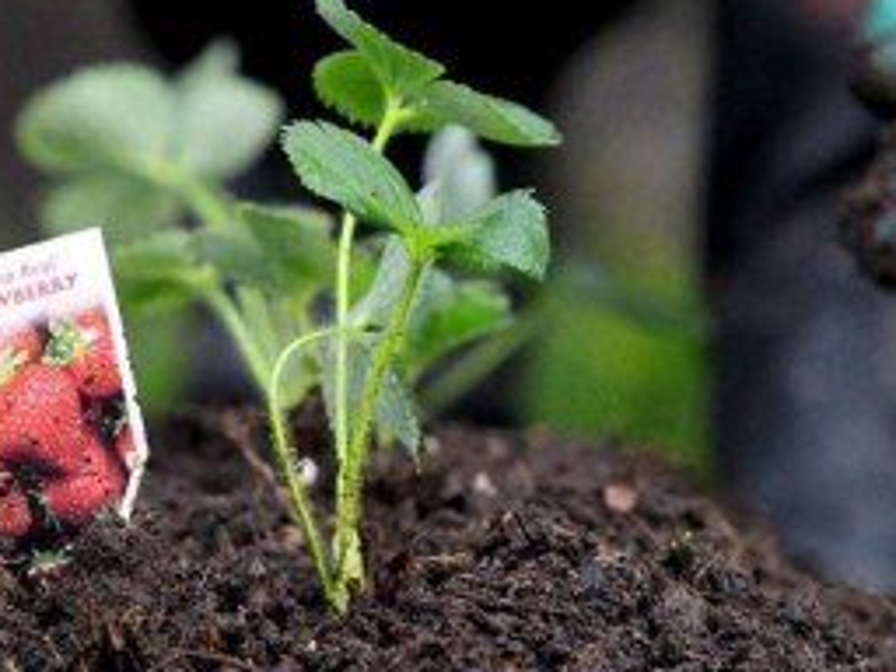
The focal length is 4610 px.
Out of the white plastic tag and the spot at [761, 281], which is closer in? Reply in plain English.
Between the white plastic tag and the spot at [761, 281], the one closer to the camera is the white plastic tag.
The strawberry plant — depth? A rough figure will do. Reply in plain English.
Relative to the camera, the strawberry plant sits at a depth of 1.2 meters.
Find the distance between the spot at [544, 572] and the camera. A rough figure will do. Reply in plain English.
The spot at [544, 572] is at a depth of 1.1 meters.
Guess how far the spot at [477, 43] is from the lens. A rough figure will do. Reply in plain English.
Along the camera's viewing axis, the spot at [477, 43] is 1.8 meters out.
